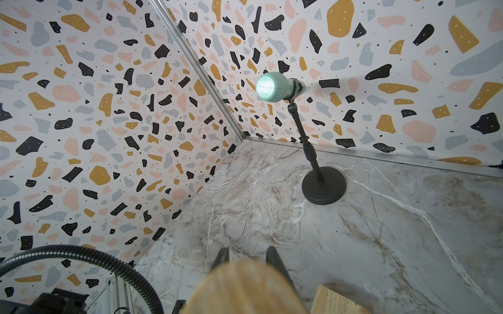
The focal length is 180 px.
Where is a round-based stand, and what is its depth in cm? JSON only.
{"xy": [323, 193], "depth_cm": 46.4}
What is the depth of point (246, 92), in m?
0.702
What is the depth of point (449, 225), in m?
0.315
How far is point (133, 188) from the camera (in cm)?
70.3
